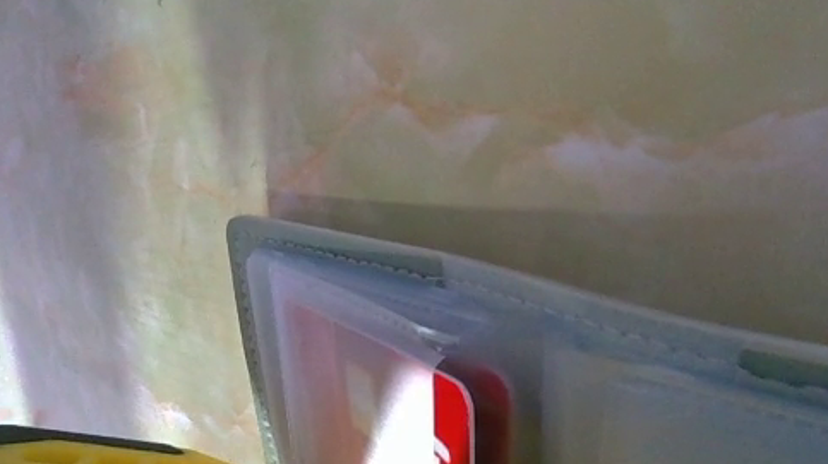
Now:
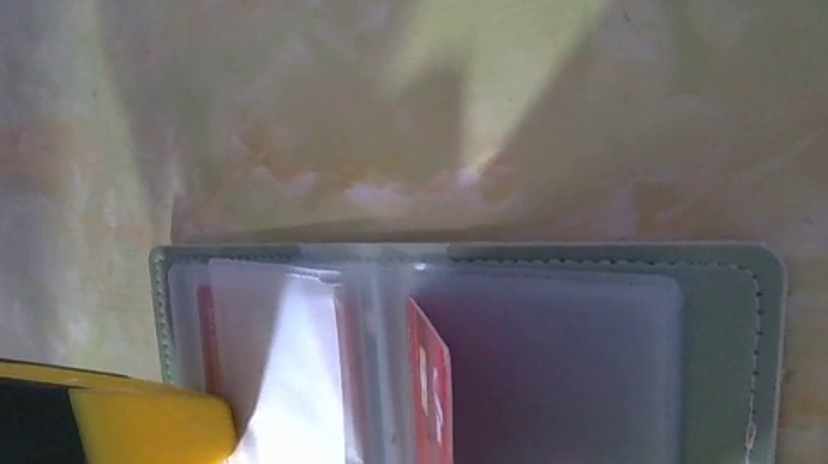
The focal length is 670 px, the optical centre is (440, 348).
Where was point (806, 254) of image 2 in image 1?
out of view
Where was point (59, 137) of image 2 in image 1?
[119, 66]
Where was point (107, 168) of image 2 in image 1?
[177, 108]
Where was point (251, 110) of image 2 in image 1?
[385, 14]
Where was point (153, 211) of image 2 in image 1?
[237, 169]
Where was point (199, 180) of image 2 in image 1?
[302, 126]
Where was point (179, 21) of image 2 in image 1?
out of view
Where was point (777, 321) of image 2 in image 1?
out of view
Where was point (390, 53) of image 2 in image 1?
out of view
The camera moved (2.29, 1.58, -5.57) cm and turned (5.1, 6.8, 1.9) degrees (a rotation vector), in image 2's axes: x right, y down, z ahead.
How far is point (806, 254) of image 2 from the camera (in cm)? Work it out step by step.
In image 1: out of view, so can't triangulate
Depth: about 9.4 cm
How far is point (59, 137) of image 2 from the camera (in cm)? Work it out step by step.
In image 1: (119, 66)
Lens distortion: small
Corrected for the turn = (119, 66) rotated by (-5.1, -6.8, -1.9) degrees = (19, 130)
Parallax in x = 19 - 59 = -40 px
Pixels from centre = 19 - 440 = -421 px
Depth = (focal length * move right - pixels from centre * move ahead) / parallax = (670 * 2.29 - (-421) * (-5.57)) / (-40) = (1534.3 - 2344.97) / (-40) = -810.67 / (-40) = 20.3 cm
